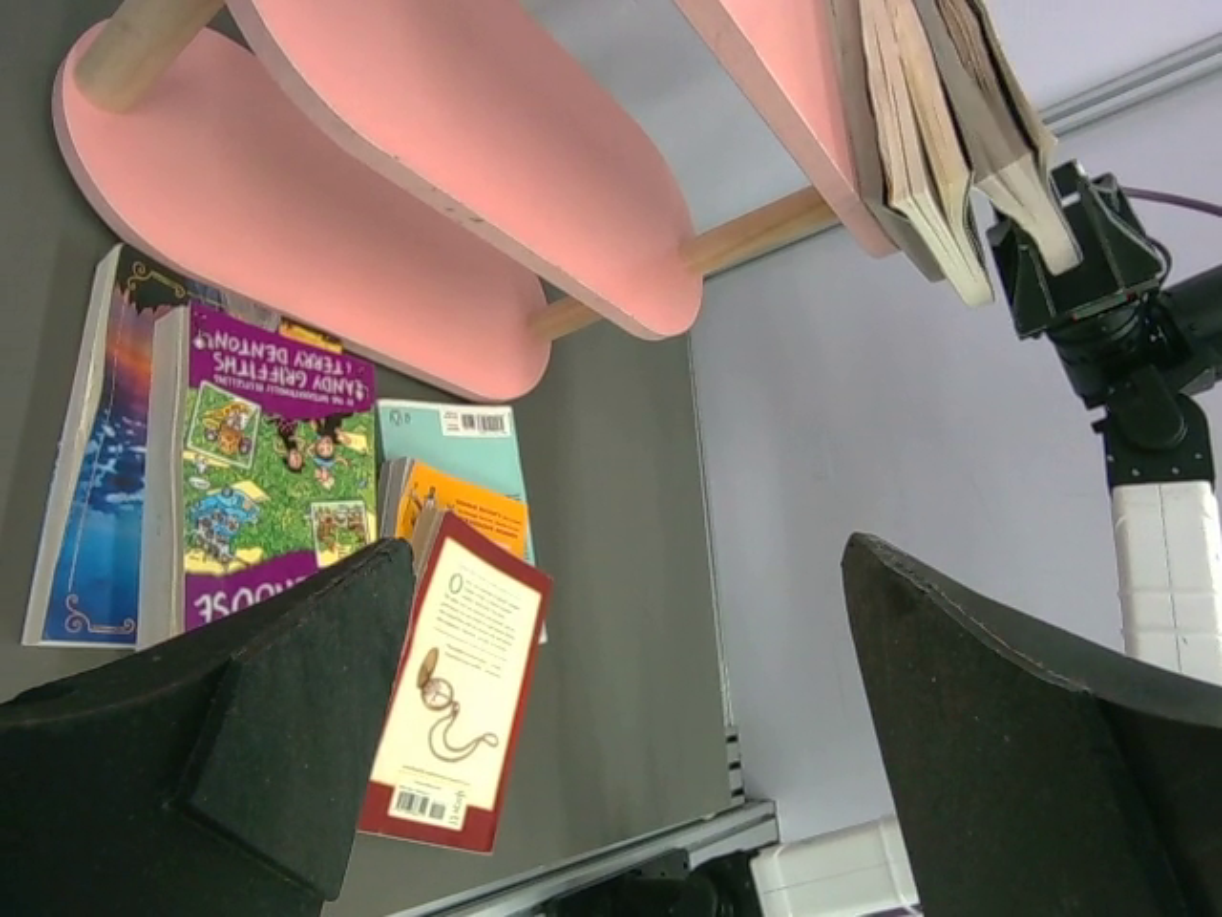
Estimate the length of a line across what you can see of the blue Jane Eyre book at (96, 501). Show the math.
Actual size ≈ 21.3 cm
Edges: (34, 645), (192, 279)
Size in pixels = √((192 - 34)² + (645 - 279)²) = 399 px
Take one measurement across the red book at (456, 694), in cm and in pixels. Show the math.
Actual size ≈ 19.5 cm
Edges: (428, 844), (486, 540)
Size in pixels = √((486 - 428)² + (844 - 540)²) = 309 px
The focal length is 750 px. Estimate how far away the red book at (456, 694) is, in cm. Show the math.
Distance from the camera = focal length · actual size / size in pixels = 750 · 19.5 / 309 = 47.3 cm
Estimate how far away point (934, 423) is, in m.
0.883
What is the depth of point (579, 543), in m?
0.714
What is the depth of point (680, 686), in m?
0.803
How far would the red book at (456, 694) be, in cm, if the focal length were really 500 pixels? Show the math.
Distance from the camera = focal length · actual size / size in pixels = 500 · 19.5 / 309 = 31.6 cm
